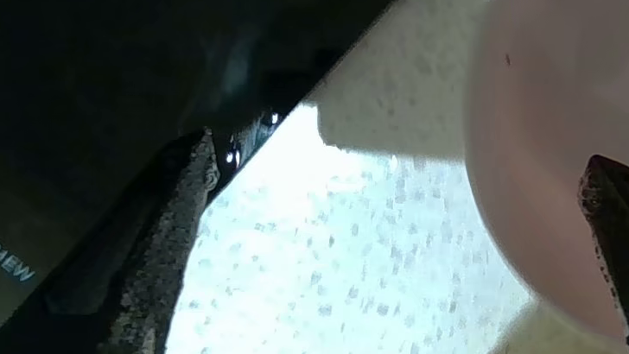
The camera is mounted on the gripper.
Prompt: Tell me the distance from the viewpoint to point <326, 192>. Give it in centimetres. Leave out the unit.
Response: 17.1

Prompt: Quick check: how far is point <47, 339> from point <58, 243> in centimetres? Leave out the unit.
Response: 12.7

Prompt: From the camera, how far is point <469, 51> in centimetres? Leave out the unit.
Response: 14.7

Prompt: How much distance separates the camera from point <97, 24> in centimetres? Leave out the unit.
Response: 15.8

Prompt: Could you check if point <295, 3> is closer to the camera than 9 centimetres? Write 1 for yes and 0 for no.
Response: 0

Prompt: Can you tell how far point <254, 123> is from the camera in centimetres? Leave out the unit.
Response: 16.2

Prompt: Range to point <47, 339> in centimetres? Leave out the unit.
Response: 7.3

